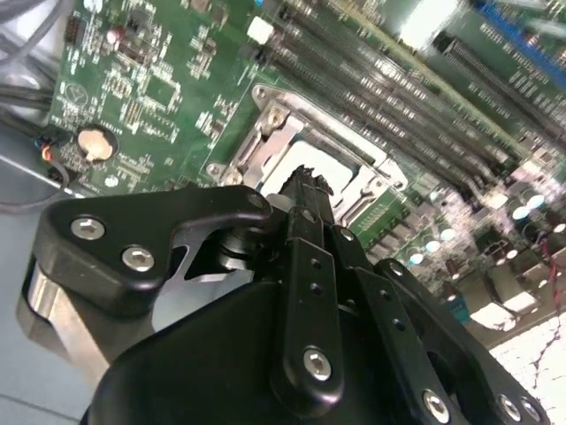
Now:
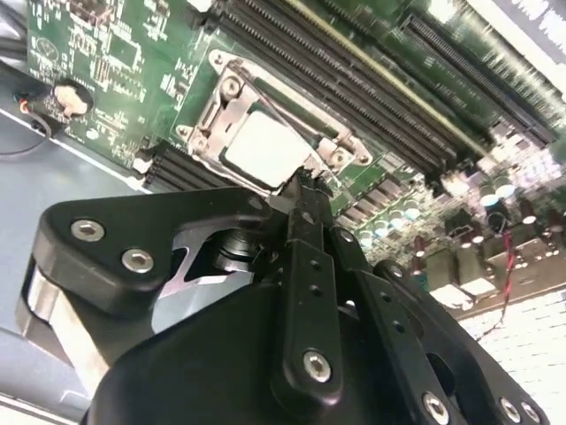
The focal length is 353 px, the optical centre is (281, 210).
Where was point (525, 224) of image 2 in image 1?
[556, 233]
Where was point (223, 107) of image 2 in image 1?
[263, 140]
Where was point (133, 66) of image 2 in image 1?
[168, 106]
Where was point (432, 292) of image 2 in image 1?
[472, 314]
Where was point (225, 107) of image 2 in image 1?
[265, 140]
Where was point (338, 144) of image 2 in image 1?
[376, 171]
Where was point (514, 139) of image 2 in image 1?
[538, 152]
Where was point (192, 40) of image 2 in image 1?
[235, 77]
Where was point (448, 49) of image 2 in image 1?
[485, 71]
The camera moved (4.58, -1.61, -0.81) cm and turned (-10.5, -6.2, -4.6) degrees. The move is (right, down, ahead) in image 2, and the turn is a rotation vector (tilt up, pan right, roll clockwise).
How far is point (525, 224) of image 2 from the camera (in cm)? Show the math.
Match in image 1: (556, 233)
Lens distortion: small
Corrected for the turn = (556, 233) rotated by (10.5, 6.2, 4.6) degrees = (623, 193)
Disparity in x = 623 - 525 = 98 px
Pixels from centre = 623 - 281 = 342 px
Depth = (focal length · move right - pixels from centre · move ahead) / disparity = (353 · 4.58 - 342 · (-0.81)) / 98 = (1616.74 - (-277.02)) / 98 = 1893.76 / 98 = 19.3 cm
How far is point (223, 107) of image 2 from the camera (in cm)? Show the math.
Match in image 1: (263, 140)
Lens distortion: small
Corrected for the turn = (263, 140) rotated by (10.5, 6.2, 4.6) degrees = (310, 70)
Disparity in x = 310 - 223 = 87 px
Pixels from centre = 310 - 281 = 29 px
Depth = (focal length · move right - pixels from centre · move ahead) / disparity = (353 · 4.58 - 29 · (-0.81)) / 87 = (1616.74 - (-23.49)) / 87 = 1640.23 / 87 = 18.9 cm
